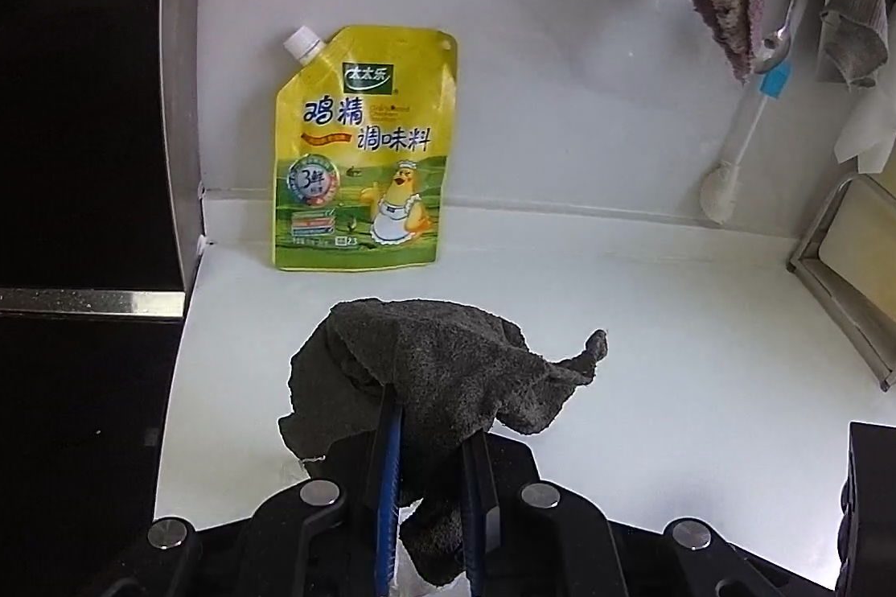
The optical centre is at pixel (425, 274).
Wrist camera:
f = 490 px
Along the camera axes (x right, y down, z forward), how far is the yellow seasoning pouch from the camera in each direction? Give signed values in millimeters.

(-41, -110, 322)

